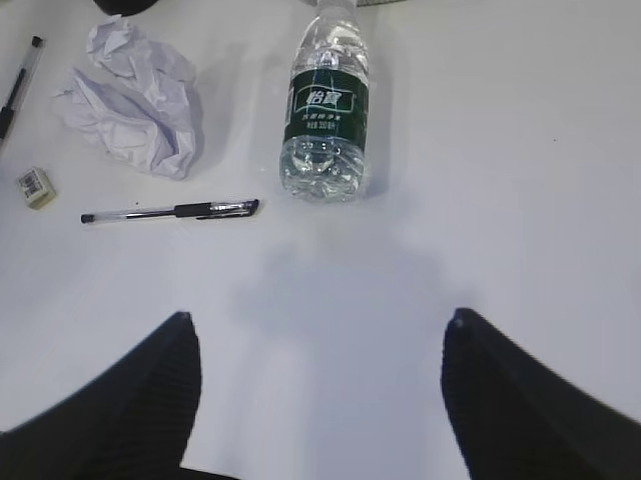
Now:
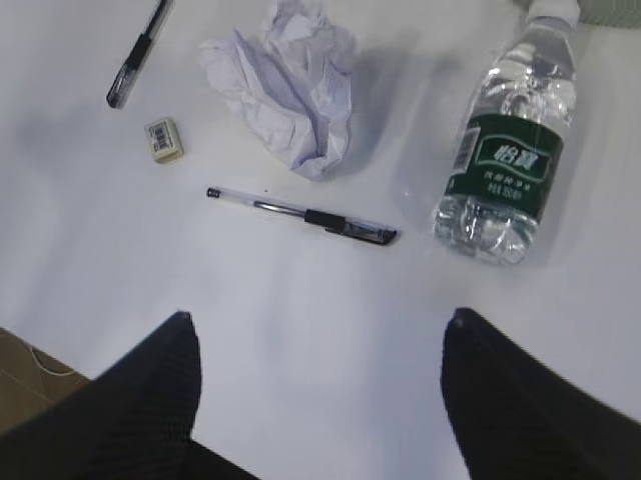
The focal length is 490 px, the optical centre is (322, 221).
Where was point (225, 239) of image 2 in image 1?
[106, 256]
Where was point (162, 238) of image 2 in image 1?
[45, 274]
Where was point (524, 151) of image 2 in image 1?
[328, 92]
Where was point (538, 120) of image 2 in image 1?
[335, 68]
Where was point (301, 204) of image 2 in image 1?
[171, 204]
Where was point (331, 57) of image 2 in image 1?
[158, 65]
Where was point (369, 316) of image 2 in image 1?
[250, 282]
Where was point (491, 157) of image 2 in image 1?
[304, 103]
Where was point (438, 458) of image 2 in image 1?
[338, 387]
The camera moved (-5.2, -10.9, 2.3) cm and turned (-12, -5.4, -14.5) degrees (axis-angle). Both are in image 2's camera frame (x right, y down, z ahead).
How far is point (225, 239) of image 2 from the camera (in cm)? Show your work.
Same point in image 1: (106, 256)
Lens distortion: small
With the camera's turn undone = (106, 256) rotated by (12, 5.4, 14.5) degrees = (166, 106)
Shift in y = 106 - 239 = -133 px
Pixels from centre = 106 - 221 = -115 px
Depth = (focal length · move down - pixels from centre · move ahead) / shift = (490 · (-10.9) - (-115) · 2.3) / (-133) = (-5341 - (-264.5)) / (-133) = -5076.5 / (-133) = 38.2 cm
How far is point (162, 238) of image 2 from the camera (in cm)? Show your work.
Same point in image 1: (45, 274)
Lens distortion: small
With the camera's turn undone = (45, 274) rotated by (12, 5.4, 14.5) degrees = (108, 109)
Shift in y = 109 - 238 = -129 px
Pixels from centre = 109 - 221 = -112 px
Depth = (focal length · move down - pixels from centre · move ahead) / shift = (490 · (-10.9) - (-112) · 2.3) / (-129) = (-5341 - (-257.6)) / (-129) = -5083.4 / (-129) = 39.4 cm
